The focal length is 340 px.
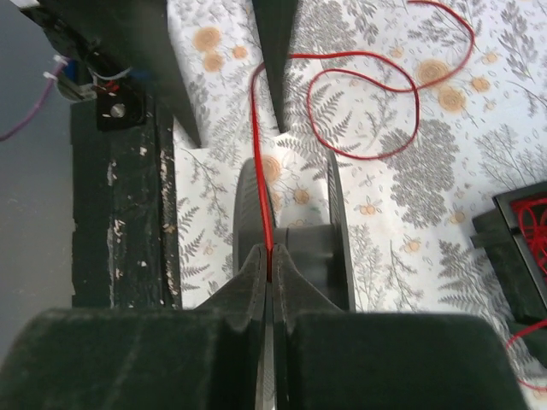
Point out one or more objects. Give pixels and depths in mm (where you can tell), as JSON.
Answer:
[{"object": "spool", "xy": [298, 248], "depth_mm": 262}, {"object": "cable", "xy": [256, 128]}]

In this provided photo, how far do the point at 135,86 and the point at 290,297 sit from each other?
467 millimetres

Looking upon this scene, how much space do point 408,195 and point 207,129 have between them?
26.1cm

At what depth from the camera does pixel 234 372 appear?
51 millimetres

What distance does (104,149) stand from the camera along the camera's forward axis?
0.45 m

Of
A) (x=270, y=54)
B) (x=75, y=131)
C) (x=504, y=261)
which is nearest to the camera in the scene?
(x=270, y=54)

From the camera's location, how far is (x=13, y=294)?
0.42 metres

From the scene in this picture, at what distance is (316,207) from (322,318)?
36.1 centimetres

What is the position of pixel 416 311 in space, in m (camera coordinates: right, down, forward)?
(0.157, 0.113, 0.366)

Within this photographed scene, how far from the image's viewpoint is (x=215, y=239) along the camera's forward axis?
402 mm

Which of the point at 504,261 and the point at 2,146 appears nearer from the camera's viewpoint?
the point at 504,261

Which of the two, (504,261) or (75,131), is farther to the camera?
(75,131)

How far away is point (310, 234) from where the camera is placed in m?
0.27

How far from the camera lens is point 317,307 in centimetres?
8.0

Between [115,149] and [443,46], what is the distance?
0.44m

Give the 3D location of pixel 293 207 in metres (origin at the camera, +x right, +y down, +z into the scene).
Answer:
(0.023, -0.002, 0.397)

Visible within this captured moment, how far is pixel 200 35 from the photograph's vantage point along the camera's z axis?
0.47 m

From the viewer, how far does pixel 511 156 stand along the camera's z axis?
373mm
